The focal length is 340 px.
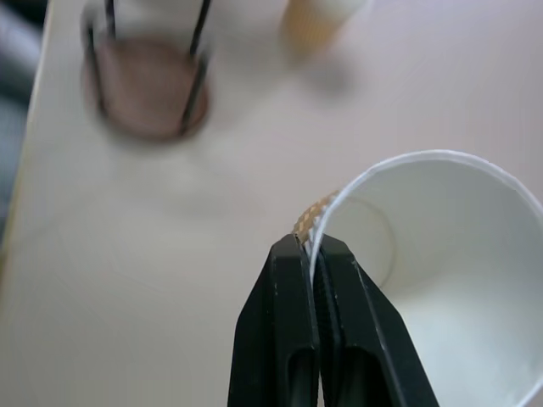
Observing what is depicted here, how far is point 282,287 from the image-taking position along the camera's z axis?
0.218 ft

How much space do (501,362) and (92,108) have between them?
0.301m

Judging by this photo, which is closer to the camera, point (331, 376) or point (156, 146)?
point (331, 376)

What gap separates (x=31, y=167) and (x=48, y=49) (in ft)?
0.319

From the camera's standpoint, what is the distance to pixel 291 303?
64mm

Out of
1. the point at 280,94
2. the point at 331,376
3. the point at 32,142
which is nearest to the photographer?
the point at 331,376

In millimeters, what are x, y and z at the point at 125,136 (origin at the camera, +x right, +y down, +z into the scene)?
(-119, -57, 278)

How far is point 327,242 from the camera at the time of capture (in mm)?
78

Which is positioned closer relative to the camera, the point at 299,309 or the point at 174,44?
the point at 299,309

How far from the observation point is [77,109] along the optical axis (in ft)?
0.878

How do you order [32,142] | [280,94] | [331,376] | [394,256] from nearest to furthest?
[331,376] < [394,256] < [32,142] < [280,94]

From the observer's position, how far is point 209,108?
308 millimetres

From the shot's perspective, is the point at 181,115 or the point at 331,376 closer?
the point at 331,376

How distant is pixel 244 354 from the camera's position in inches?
2.37

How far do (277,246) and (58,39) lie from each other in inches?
11.55

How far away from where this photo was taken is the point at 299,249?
0.253ft

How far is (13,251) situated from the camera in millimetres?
241

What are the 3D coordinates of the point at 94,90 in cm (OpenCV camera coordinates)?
(-14.1, -9.3, 27.1)

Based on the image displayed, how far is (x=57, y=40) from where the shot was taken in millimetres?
268

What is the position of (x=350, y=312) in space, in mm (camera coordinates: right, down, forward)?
(16, 20, 62)

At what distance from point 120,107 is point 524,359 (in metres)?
0.292
